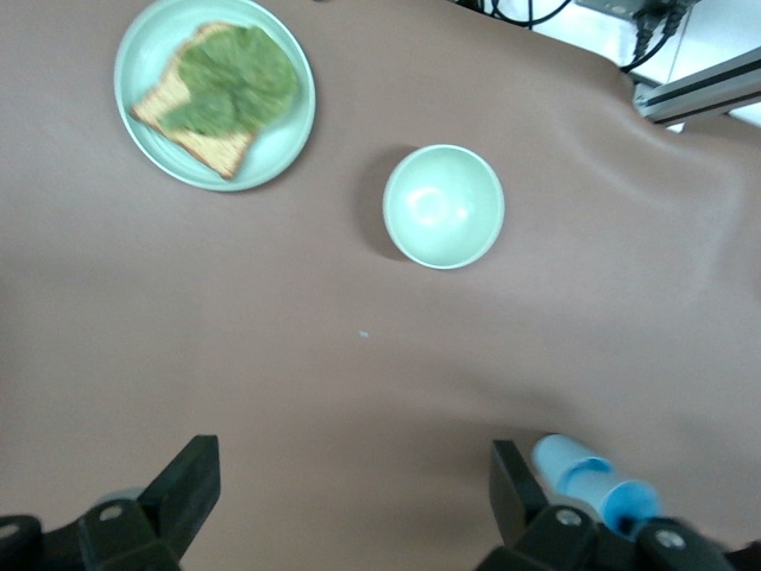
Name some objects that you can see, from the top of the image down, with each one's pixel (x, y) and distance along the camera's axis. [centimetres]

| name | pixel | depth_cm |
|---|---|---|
| mint green plate | [146, 46] | 46.7 |
| green lettuce leaf | [237, 79] | 47.0 |
| bread slice | [225, 155] | 48.7 |
| mint green bowl | [444, 207] | 54.7 |
| light blue cup | [571, 469] | 54.0 |

